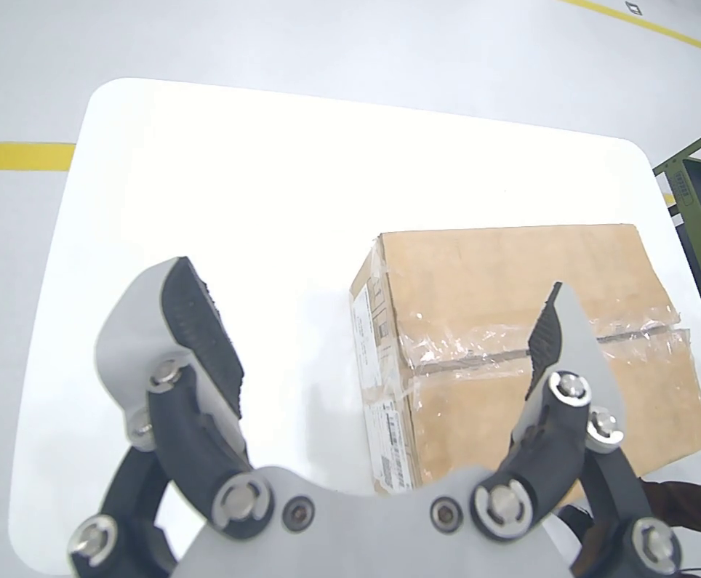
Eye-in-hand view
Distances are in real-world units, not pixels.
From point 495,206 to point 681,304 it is 0.390 meters.
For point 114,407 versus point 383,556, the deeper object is point 114,407.
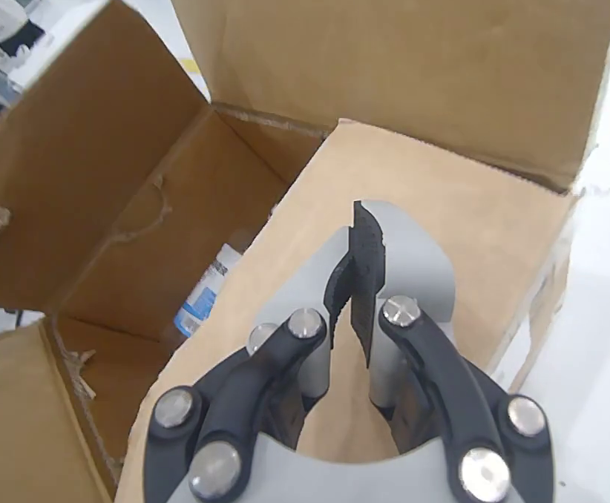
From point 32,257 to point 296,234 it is 0.232 meters.
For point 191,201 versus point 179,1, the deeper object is point 191,201.
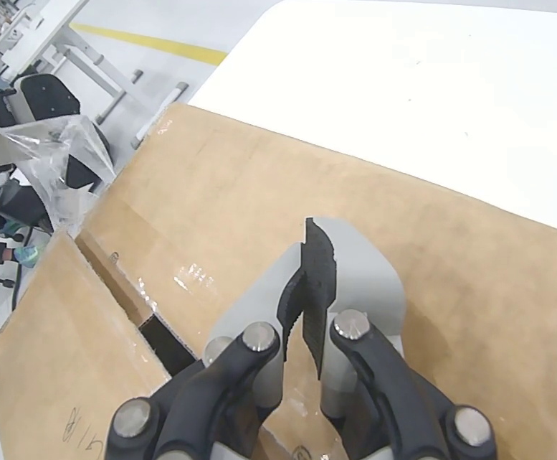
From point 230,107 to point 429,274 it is 0.500 meters.
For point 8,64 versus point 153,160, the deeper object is point 8,64.
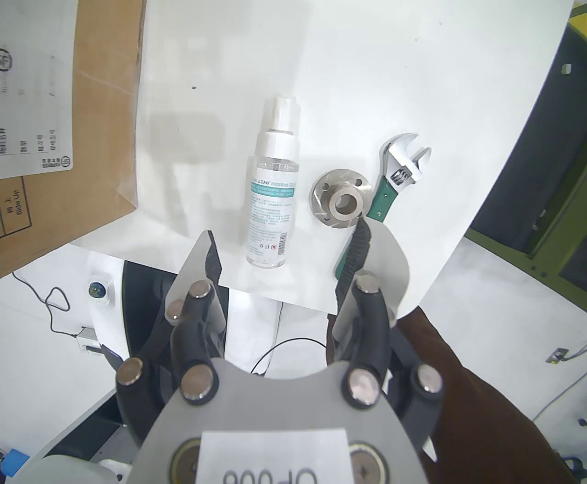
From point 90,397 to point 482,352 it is 2.411 meters.
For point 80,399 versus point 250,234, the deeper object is point 80,399.
